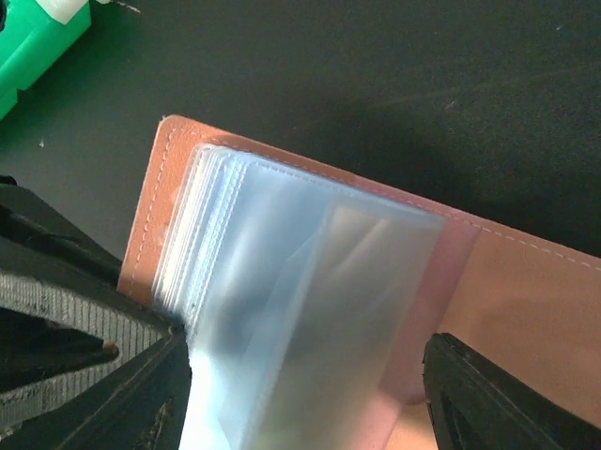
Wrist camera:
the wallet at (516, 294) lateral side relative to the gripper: right
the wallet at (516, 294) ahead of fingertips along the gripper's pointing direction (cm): 1.0
